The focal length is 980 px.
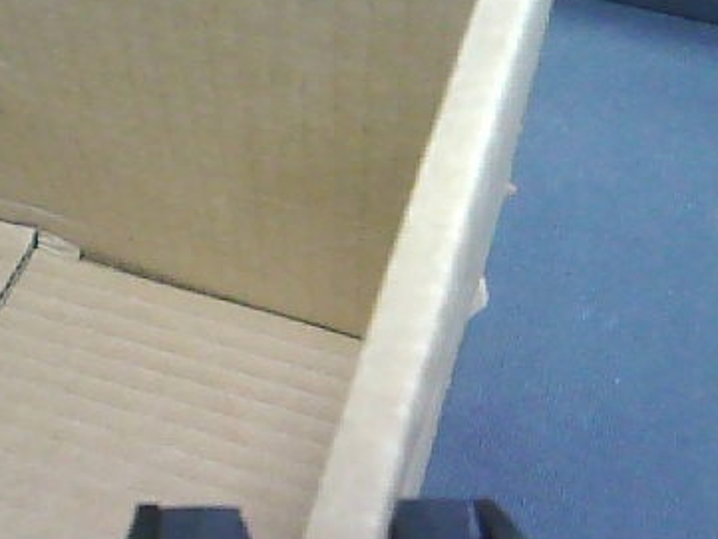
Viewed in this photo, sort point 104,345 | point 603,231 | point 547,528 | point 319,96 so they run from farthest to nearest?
point 603,231, point 547,528, point 104,345, point 319,96

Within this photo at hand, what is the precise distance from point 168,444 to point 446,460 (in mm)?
177

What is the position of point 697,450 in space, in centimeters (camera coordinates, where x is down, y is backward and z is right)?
(9.9, -54.8, 18.4)

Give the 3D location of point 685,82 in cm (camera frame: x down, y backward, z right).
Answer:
(-13.9, -75.6, 24.1)

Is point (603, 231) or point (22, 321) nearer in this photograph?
point (22, 321)

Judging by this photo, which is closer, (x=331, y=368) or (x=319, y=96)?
(x=319, y=96)

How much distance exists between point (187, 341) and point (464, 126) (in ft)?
0.785

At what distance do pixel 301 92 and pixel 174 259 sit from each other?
0.101 meters

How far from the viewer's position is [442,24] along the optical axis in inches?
8.72

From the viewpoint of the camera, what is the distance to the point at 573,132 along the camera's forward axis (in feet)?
2.339

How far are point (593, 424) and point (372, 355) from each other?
46.9 centimetres

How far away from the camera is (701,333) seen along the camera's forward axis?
604 mm

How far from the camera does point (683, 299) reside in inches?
24.43

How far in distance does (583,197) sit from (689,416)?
173 mm

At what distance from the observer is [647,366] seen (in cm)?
58.2

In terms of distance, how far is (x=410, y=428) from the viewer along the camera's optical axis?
0.100 meters

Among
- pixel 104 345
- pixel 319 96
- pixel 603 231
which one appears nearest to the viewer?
pixel 319 96

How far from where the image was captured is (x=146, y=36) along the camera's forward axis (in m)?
0.259

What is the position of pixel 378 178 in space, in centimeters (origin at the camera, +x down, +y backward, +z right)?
(-2.6, -27.6, 0.5)

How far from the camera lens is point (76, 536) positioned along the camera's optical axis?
0.974 ft

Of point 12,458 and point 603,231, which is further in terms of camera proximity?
point 603,231

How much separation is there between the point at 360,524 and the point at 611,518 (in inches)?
17.78

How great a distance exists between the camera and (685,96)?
2.449 feet
